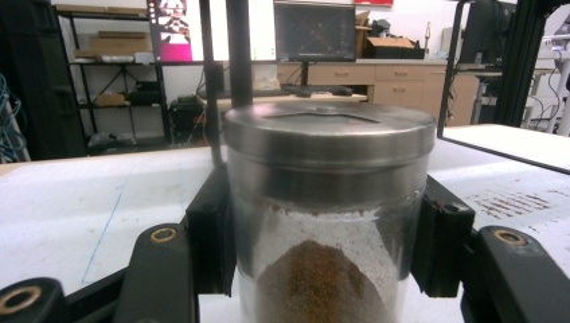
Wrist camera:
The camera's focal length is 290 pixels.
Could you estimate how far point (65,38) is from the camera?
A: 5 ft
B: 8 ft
B: 8 ft

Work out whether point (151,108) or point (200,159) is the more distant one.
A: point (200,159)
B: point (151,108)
B: point (151,108)

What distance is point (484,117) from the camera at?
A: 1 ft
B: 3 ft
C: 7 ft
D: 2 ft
C: 7 ft

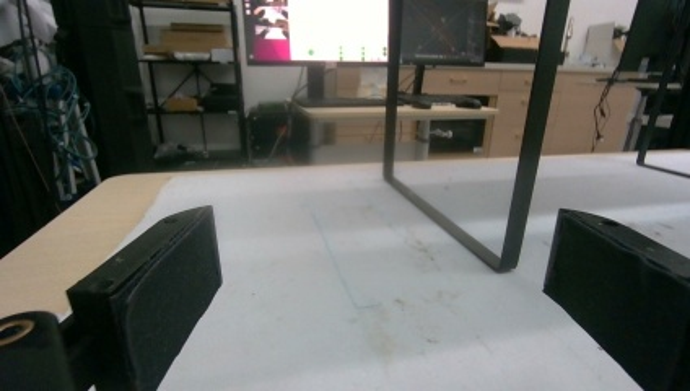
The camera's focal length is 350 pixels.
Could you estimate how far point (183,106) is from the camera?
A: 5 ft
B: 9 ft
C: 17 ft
B: 9 ft

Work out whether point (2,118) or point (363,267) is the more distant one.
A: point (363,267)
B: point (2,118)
B: point (2,118)

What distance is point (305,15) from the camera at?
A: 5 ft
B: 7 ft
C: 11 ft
A: 5 ft

